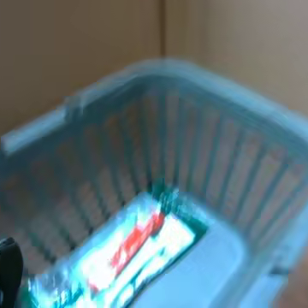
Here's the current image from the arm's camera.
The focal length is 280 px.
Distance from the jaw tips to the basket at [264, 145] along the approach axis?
Close to 0.252 metres.
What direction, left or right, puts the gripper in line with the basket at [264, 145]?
Right, as far as I can tell.
